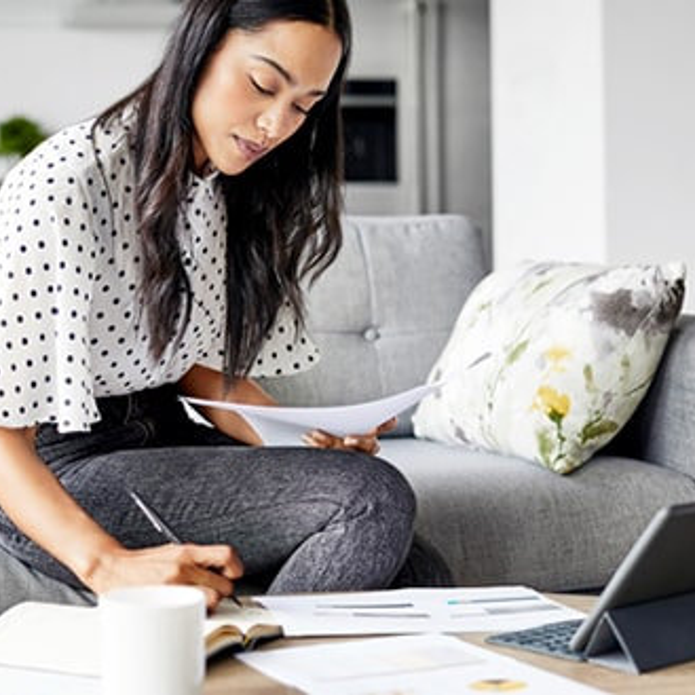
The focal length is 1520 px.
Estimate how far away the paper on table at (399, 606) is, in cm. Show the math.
Edges: (265, 614), (566, 606)
True span: about 27.0 cm
Span in pixels = sqrt((566 - 265)^2 + (614 - 606)^2) = 301 px
Distance from the camera = focal length * true span / span in pixels = 1520 * 27.0 / 301 = 136.3 cm
